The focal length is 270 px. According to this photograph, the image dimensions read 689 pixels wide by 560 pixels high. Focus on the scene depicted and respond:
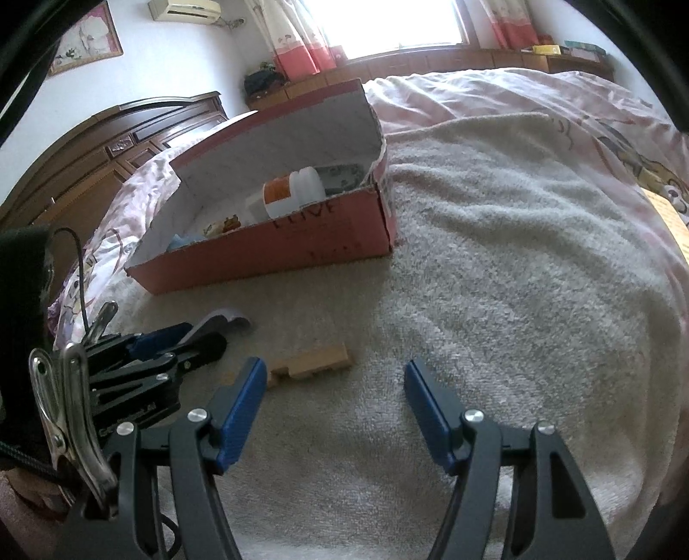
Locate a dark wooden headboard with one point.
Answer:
(108,160)

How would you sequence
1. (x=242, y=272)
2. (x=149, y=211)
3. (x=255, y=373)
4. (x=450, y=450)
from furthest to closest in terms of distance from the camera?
(x=149, y=211)
(x=242, y=272)
(x=255, y=373)
(x=450, y=450)

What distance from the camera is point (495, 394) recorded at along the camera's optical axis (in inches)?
3.89

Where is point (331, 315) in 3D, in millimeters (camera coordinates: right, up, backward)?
(-1, -12, -158)

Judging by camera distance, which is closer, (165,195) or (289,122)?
(289,122)

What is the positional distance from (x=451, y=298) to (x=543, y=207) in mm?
107

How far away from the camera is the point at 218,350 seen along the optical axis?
0.538ft

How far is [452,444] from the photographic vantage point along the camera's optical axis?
6.4cm

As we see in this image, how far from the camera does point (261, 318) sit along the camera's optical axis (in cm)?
17.6

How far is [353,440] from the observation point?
0.365 ft

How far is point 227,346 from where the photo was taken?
6.81 inches

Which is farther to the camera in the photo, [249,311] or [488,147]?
[488,147]

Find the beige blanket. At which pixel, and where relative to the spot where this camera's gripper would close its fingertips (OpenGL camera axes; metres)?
(517, 259), offset (0.110, 0.058, 0.000)

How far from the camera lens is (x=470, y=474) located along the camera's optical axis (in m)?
0.049

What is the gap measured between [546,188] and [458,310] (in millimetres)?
147

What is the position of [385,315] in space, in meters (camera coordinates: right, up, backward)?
(0.029, -0.012, -0.144)

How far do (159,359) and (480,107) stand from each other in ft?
1.417

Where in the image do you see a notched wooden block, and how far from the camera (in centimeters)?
(312, 362), 13.3 centimeters

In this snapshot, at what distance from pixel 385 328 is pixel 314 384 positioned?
48 mm

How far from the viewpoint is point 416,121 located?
0.945ft
